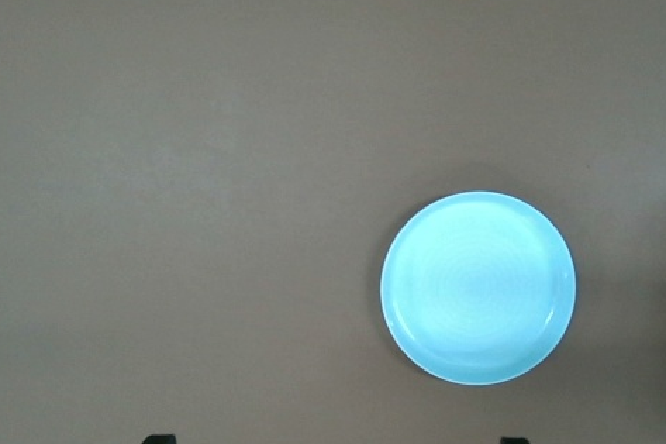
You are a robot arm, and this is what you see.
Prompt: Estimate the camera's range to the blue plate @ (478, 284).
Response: 53.7 centimeters.

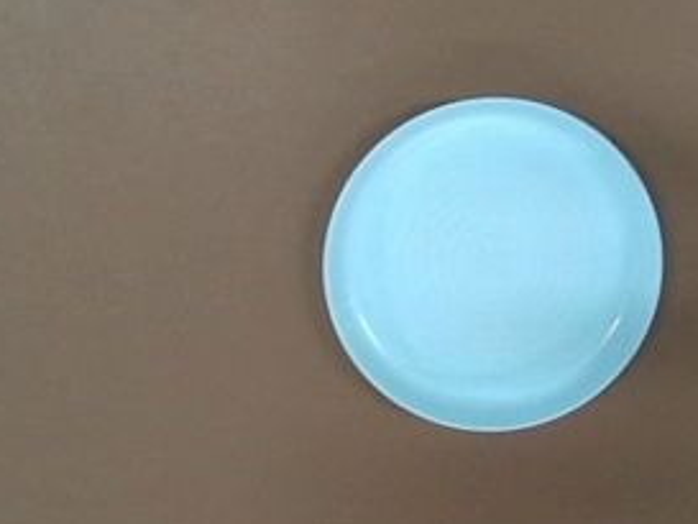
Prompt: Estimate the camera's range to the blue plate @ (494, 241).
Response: 55.7 centimeters.

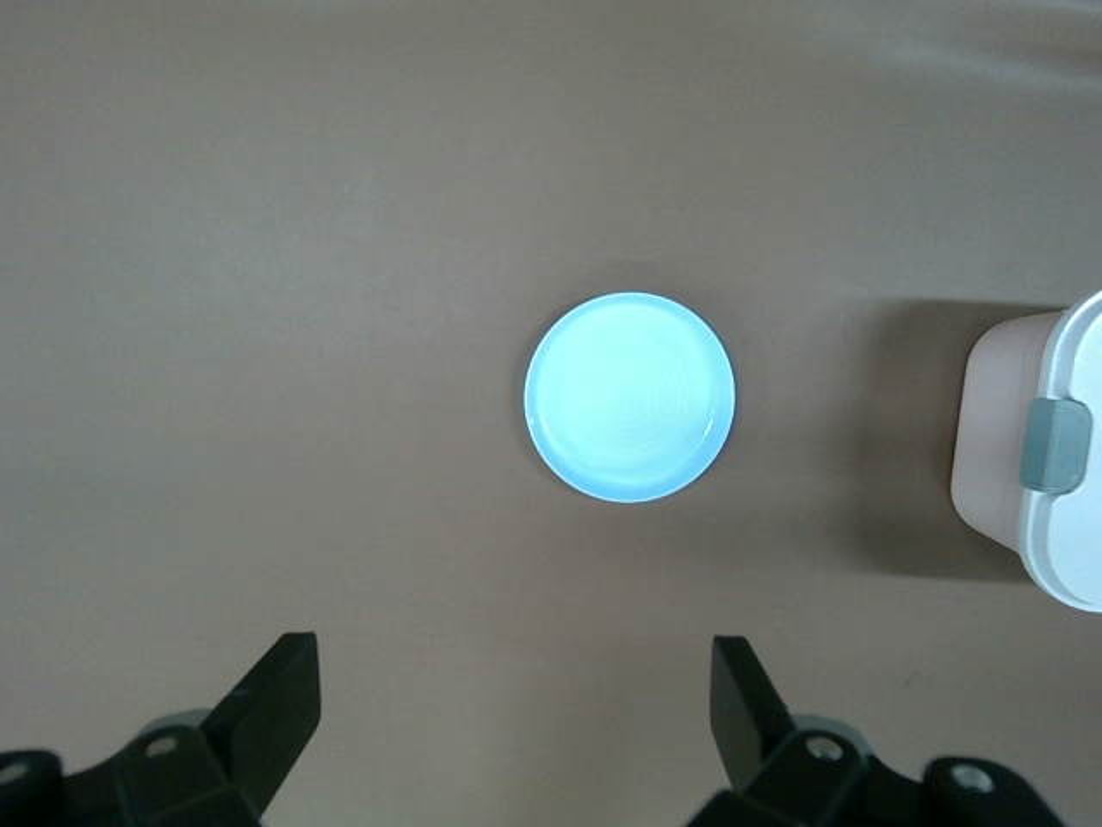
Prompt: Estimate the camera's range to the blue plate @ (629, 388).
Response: 60.5 centimeters.

